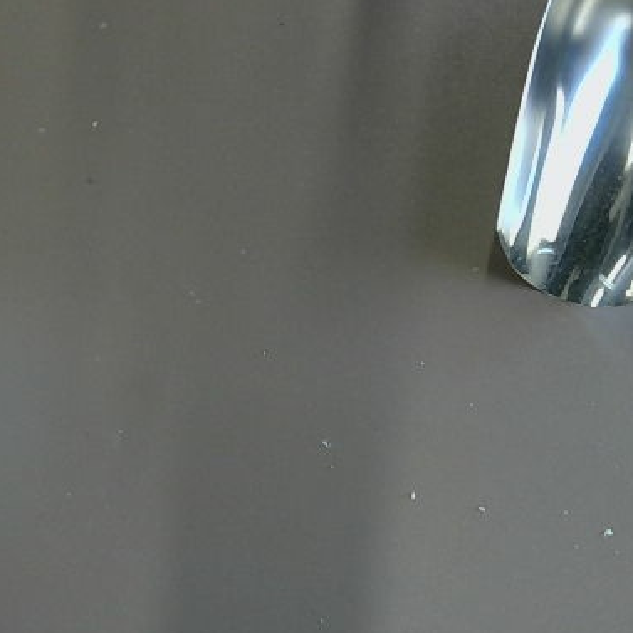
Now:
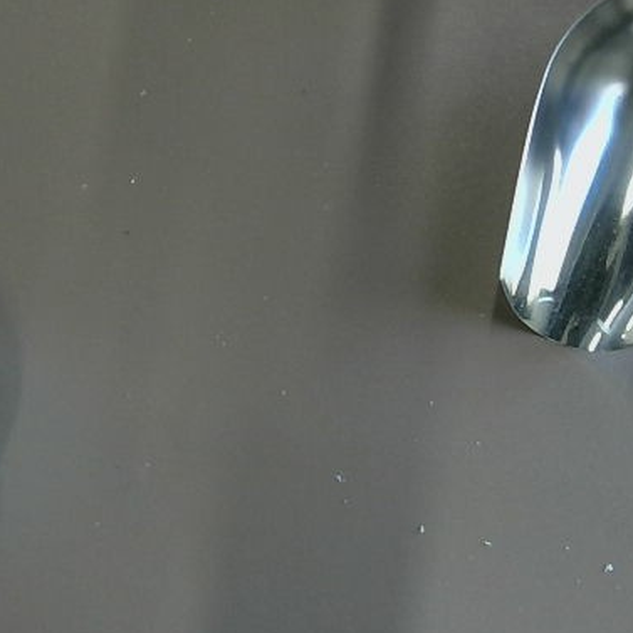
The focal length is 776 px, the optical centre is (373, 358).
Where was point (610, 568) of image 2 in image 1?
[609, 532]
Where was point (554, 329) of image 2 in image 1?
[554, 284]
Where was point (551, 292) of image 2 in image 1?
[551, 244]
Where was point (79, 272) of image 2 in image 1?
[39, 225]
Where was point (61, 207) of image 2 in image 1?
[16, 153]
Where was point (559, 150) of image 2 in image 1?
[562, 89]
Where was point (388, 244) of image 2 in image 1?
[375, 192]
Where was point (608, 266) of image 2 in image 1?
[612, 215]
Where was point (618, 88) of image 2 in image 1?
[625, 20]
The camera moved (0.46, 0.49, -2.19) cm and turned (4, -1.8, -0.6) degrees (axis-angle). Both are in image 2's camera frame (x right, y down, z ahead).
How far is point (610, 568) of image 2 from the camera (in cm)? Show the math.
Same point in image 1: (609, 532)
Lens distortion: small
With the camera's turn undone = (609, 532) rotated by (-4, 1.8, 0.6) degrees = (638, 595)
Disparity in x = 638 - 610 = 28 px
Pixels from centre = 638 - 373 = 265 px
Depth = (focal length * move right - pixels from centre * move ahead) / disparity = (776 * 0.46 - 265 * (-2.19)) / 28 = (356.96 - (-580.35)) / 28 = 937.31 / 28 = 33.5 cm
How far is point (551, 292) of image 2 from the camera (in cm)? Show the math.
Same point in image 1: (551, 244)
Lens distortion: small
With the camera's turn undone = (551, 244) rotated by (-4, 1.8, 0.6) degrees = (576, 300)
Disparity in x = 576 - 551 = 25 px
Pixels from centre = 576 - 373 = 203 px
Depth = (focal length * move right - pixels from centre * move ahead) / disparity = (776 * 0.46 - 203 * (-2.19)) / 25 = (356.96 - (-444.57)) / 25 = 801.53 / 25 = 32.1 cm
